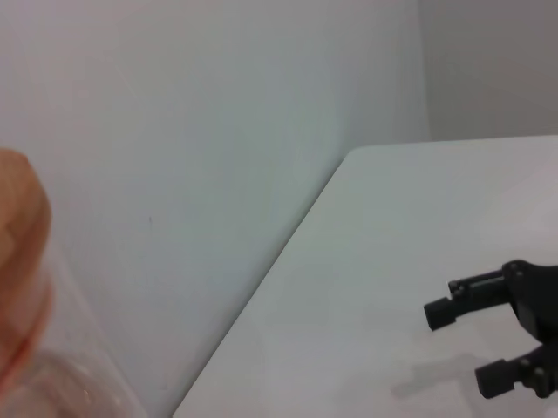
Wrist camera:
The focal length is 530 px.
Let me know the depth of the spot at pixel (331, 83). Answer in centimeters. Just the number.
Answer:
78.8
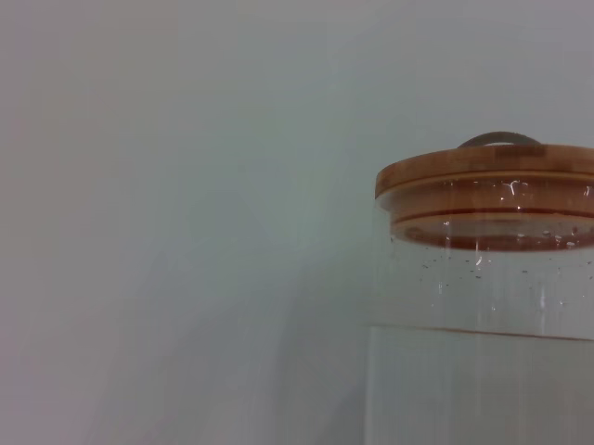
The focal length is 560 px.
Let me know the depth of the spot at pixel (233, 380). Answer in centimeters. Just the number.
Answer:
38.9
